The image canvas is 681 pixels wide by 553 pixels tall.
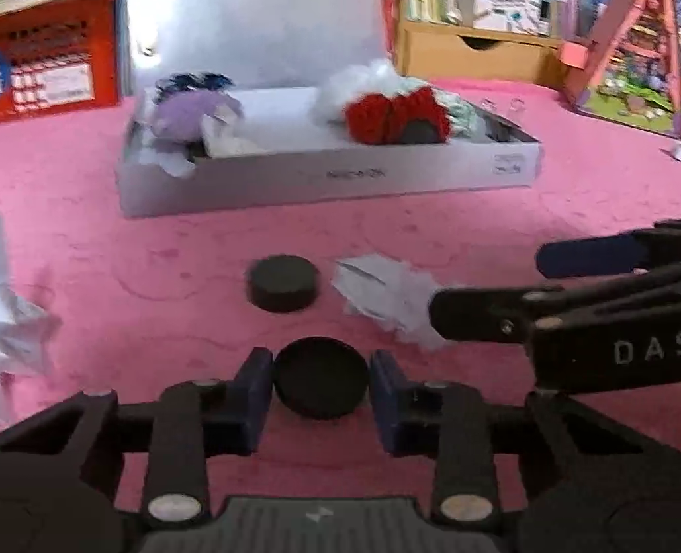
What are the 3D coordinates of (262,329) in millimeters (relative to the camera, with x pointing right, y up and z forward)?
(-34, -23, 212)

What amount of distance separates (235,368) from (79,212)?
0.588 ft

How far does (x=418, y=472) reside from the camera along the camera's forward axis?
155 mm

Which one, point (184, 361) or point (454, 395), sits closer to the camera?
point (454, 395)

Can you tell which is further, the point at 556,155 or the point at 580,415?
the point at 556,155

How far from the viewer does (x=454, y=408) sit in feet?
0.313

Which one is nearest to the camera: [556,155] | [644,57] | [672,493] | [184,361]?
[672,493]

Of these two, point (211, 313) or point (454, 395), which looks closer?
point (454, 395)

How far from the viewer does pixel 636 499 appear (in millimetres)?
57

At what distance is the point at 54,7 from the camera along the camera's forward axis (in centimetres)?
43.4

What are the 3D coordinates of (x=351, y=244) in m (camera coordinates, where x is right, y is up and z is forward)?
(0.006, 0.018, 0.277)

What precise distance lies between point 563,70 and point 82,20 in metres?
0.694

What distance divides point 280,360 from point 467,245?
0.157m

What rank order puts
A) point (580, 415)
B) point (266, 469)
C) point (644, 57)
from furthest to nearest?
point (644, 57)
point (266, 469)
point (580, 415)

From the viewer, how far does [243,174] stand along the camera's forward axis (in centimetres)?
29.0

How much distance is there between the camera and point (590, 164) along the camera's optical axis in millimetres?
439

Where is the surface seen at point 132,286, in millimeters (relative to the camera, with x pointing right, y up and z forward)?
(-103, -6, 230)

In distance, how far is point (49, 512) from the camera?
0.054 meters

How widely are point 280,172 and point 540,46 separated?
0.585 m

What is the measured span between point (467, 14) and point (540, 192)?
43.2cm

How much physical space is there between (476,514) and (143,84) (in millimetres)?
544

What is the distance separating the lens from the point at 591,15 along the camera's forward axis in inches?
27.44

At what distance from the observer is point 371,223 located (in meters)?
0.299
